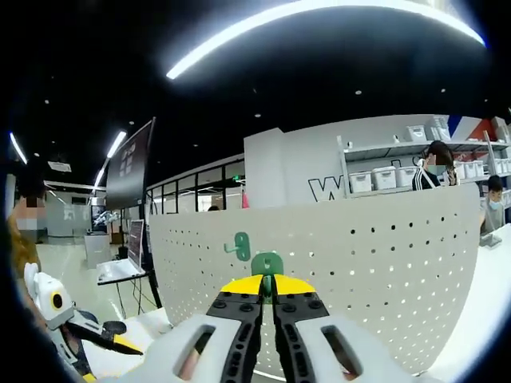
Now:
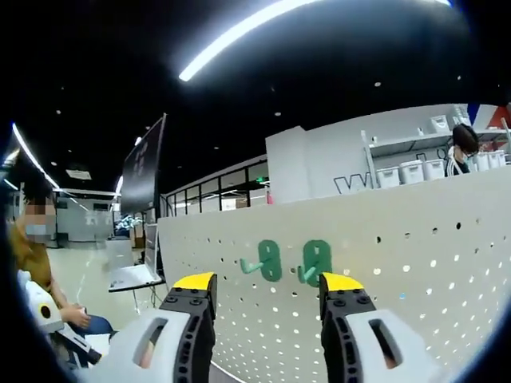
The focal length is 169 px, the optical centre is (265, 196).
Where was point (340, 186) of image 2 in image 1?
[314, 187]
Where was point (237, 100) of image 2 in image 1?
[219, 99]
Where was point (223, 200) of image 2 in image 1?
[199, 197]
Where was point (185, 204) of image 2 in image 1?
[161, 200]
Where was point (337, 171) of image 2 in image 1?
[311, 173]
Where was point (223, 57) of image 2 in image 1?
[210, 57]
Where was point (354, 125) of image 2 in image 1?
[332, 129]
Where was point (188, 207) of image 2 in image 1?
[164, 202]
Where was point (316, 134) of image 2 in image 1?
[294, 136]
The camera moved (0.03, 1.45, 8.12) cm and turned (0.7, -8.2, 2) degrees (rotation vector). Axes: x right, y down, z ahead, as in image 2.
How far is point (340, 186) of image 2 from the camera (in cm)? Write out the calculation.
Same point in image 1: (314, 187)
Lens distortion: too large to triangulate
Estimated depth ≈ 241.8 cm
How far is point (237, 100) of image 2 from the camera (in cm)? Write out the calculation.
Same point in image 1: (219, 99)
Lens distortion: too large to triangulate
Estimated depth ≈ 211.7 cm
